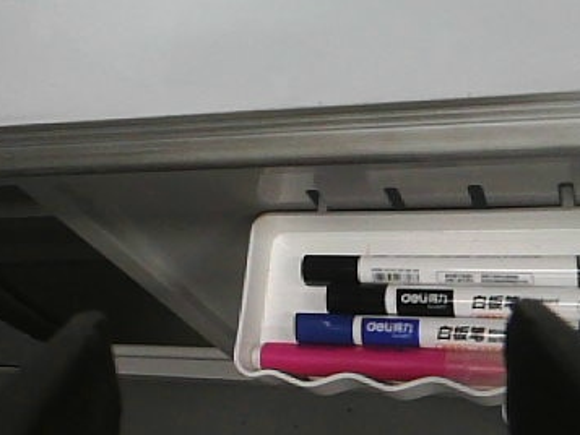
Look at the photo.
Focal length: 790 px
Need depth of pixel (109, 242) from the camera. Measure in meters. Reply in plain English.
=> Roughly 0.471 metres from the viewpoint.
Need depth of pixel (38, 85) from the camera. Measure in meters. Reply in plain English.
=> Roughly 0.297 metres from the viewpoint.
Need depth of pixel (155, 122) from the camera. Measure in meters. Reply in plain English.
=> Roughly 0.286 metres from the viewpoint.
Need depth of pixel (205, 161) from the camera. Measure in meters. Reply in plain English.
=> Roughly 0.281 metres from the viewpoint.
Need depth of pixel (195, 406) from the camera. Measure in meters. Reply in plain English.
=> Roughly 1.204 metres from the viewpoint.
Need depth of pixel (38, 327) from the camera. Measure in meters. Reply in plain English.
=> Roughly 0.675 metres from the viewpoint.
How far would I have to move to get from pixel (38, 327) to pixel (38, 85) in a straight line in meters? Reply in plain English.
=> Somewhere around 0.419 metres.
